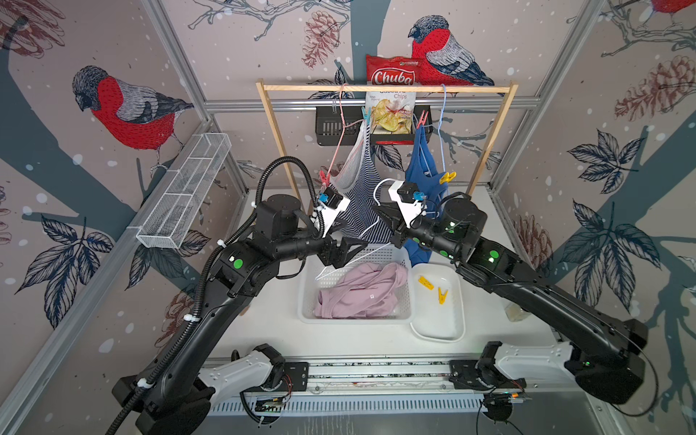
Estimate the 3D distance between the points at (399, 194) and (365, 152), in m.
0.43
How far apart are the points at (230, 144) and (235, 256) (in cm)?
66.5
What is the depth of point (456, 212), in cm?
44.9
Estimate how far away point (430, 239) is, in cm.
51.1
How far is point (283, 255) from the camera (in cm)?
47.8
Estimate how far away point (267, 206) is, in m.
0.43
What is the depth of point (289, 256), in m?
0.49
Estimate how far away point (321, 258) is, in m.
0.54
